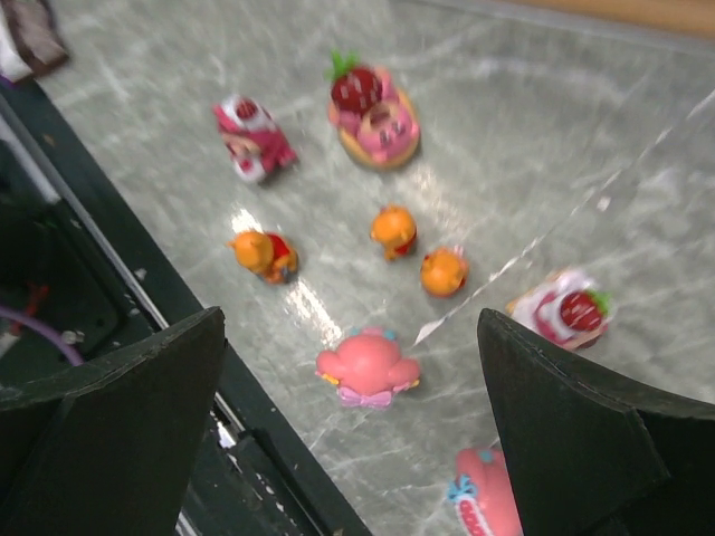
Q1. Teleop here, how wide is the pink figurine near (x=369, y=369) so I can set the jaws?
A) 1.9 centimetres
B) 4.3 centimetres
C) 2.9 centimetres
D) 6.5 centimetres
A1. B

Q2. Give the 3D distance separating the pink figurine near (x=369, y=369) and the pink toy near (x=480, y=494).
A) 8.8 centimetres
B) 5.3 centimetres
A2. A

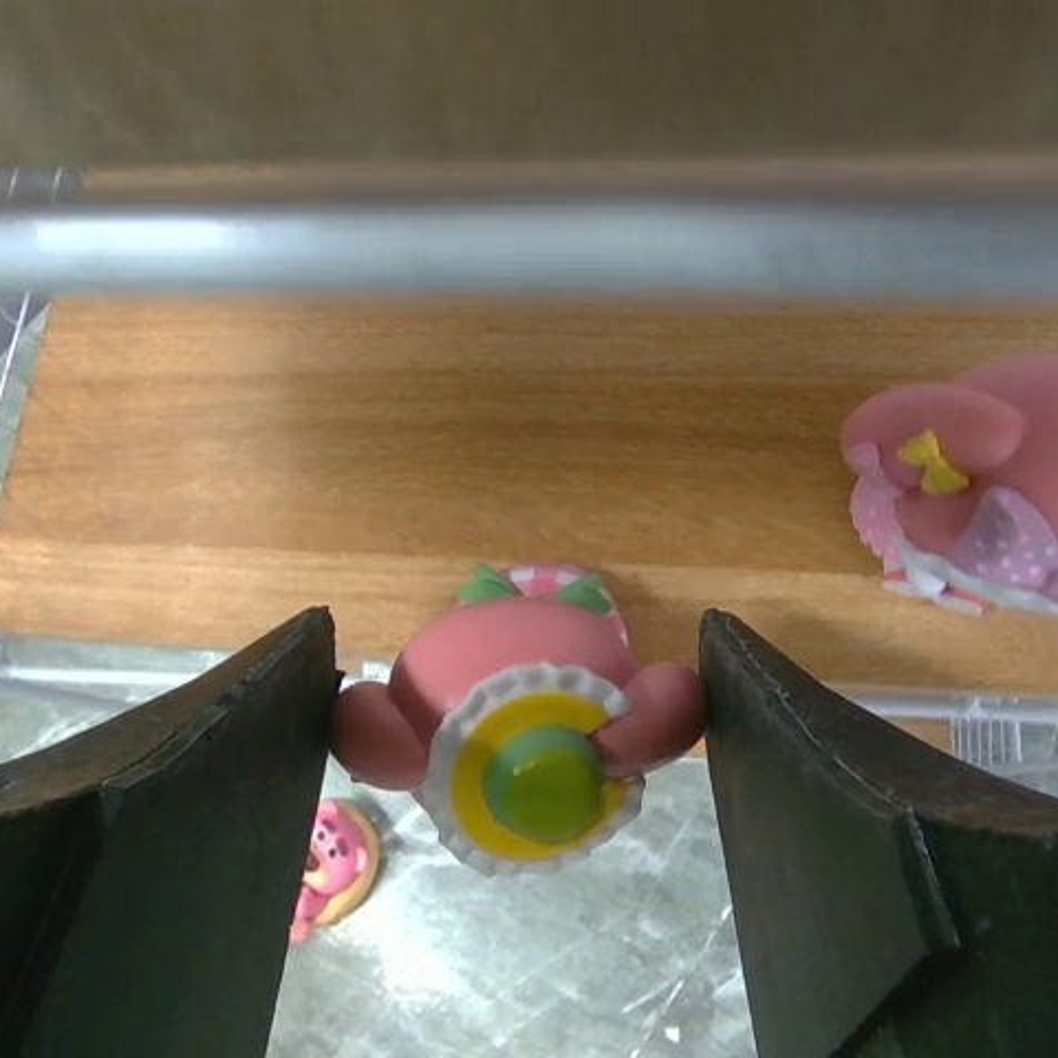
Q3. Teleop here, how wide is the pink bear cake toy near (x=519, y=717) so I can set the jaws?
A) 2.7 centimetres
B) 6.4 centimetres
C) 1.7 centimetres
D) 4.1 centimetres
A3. D

